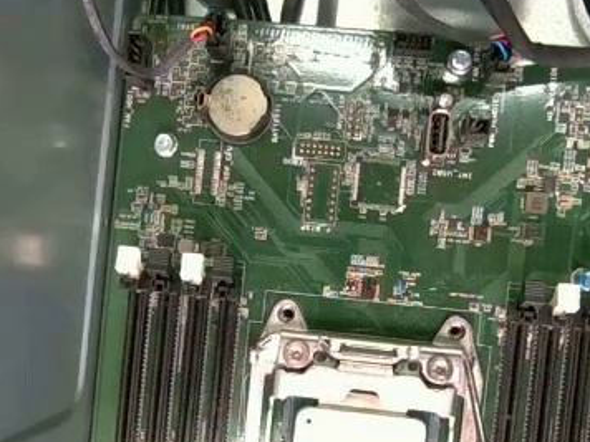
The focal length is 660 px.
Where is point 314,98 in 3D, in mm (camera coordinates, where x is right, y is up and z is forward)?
(6, 40, 222)

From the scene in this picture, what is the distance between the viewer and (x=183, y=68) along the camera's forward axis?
0.744ft

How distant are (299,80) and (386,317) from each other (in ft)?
0.274

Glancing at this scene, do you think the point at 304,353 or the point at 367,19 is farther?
the point at 367,19

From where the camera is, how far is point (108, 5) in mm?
216

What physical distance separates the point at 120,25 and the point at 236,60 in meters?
0.039

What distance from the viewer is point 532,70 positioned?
0.709ft

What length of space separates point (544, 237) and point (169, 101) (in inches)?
5.18

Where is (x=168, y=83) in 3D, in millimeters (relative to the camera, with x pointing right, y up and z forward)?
(-42, 46, 227)

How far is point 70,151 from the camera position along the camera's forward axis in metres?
0.196

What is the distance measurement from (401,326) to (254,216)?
0.061 metres

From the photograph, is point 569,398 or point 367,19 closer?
point 569,398

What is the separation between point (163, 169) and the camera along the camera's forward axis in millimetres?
224

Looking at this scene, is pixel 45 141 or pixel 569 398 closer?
pixel 45 141

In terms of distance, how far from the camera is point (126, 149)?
0.226m

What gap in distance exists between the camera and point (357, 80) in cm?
22.1

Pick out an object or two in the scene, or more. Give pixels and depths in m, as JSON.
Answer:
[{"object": "closed cpu cover", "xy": [357, 360], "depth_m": 0.206}, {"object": "motherboard", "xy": [330, 182], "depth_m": 0.219}]

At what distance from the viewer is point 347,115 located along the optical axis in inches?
8.67
